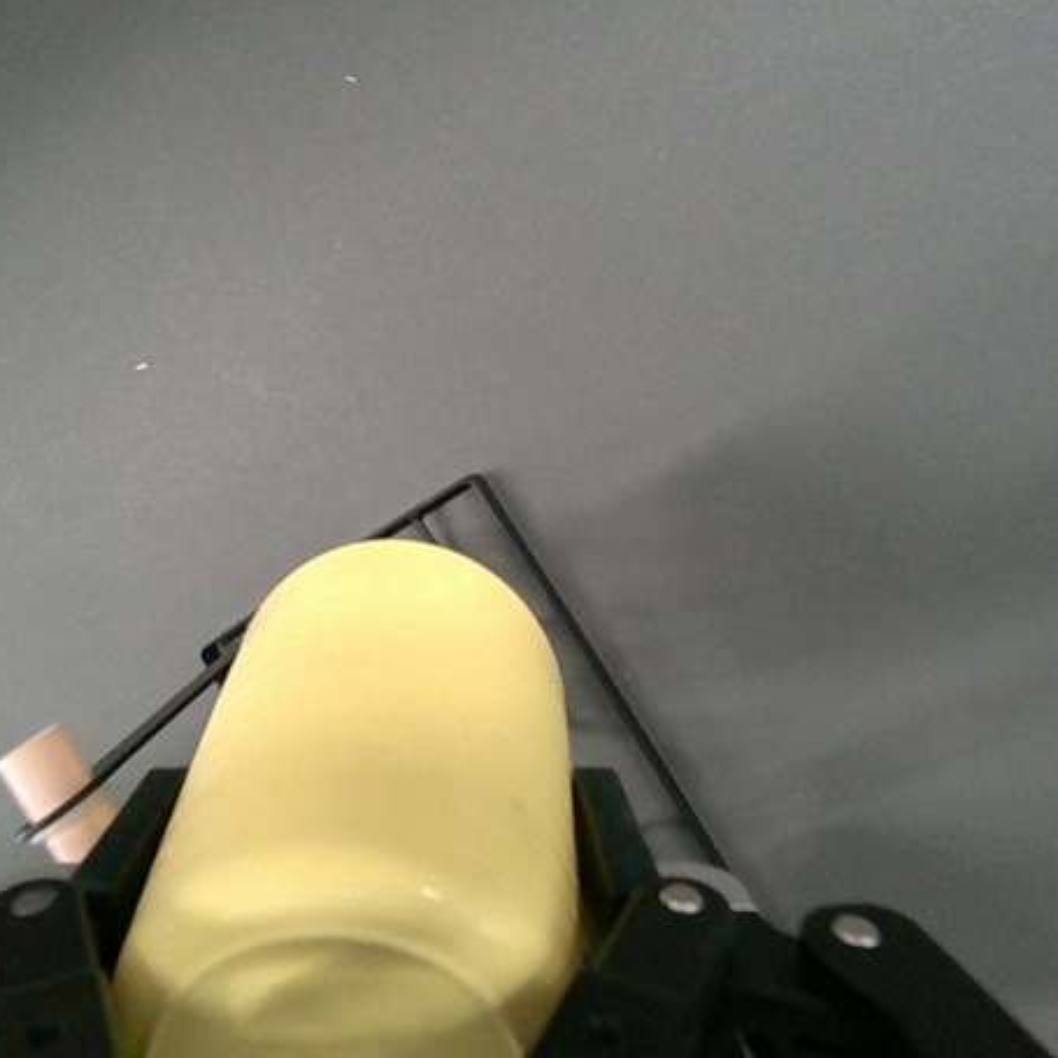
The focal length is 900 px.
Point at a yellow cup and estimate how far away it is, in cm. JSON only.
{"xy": [361, 894], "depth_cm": 10.7}
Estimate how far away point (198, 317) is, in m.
0.339
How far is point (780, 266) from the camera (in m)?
0.291
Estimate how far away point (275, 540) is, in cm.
34.9
